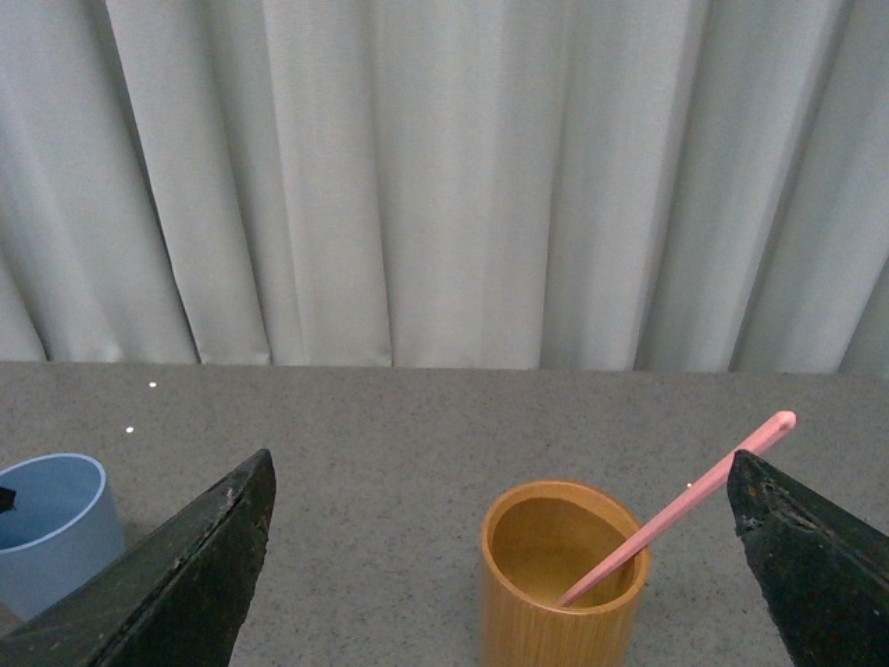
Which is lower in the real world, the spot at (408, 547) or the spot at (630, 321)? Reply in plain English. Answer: It's the spot at (408, 547).
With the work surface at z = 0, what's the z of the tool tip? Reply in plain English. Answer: The drop is 11.0 inches.
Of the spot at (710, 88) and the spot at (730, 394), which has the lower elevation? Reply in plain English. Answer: It's the spot at (730, 394).
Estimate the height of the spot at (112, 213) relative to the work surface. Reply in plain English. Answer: It's 7.1 inches up.
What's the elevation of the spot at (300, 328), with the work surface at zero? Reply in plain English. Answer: Its height is 1.8 inches.
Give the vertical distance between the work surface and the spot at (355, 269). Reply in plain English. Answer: It's 4.8 inches up.
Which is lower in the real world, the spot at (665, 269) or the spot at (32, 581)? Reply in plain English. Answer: It's the spot at (32, 581).
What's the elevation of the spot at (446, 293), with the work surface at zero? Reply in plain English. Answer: It's 3.5 inches up.
